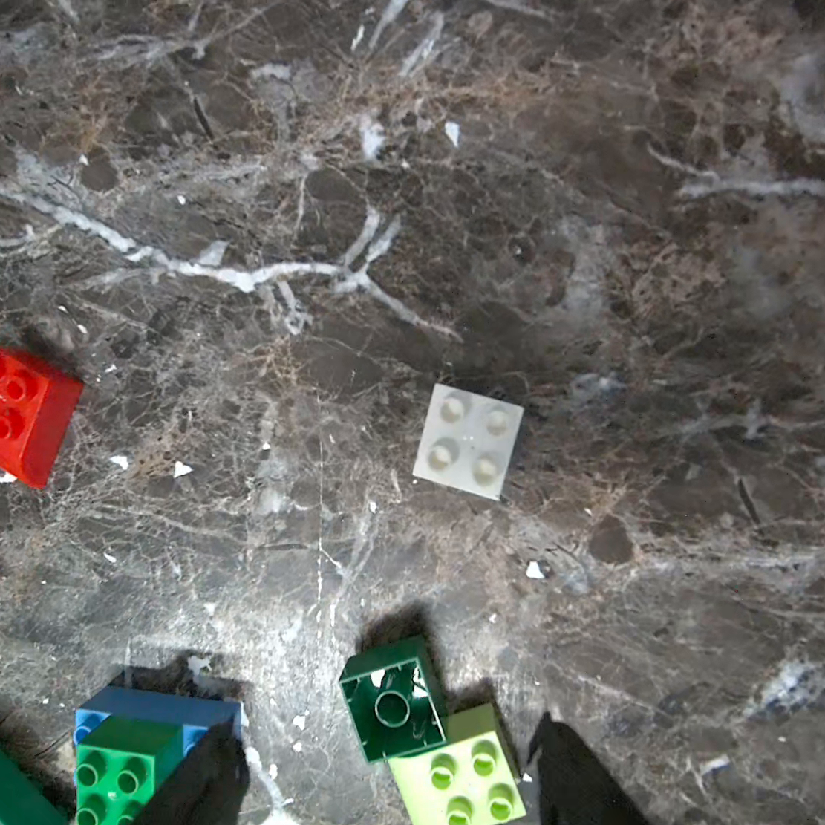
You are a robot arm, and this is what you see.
Query: teleop check: sideways distance from claw to the white brick at (468, 439)?
Result: right by 2.9 cm
Query: teleop check: sideways distance from claw to the dark green brick at (390, 699)?
Result: right by 0.2 cm
Query: Along the gripper's pointing direction, would the dark green brick at (390, 699) lie beyond a 9 cm advance?
Result: no
Query: Estimate how much forward motion is left before the fingertips draw level with the white brick at (468, 439).
Result: around 9.6 cm
Query: To have my jaws aim straight at the white brick at (468, 439), which way in my camera view: up or down?
Result: up
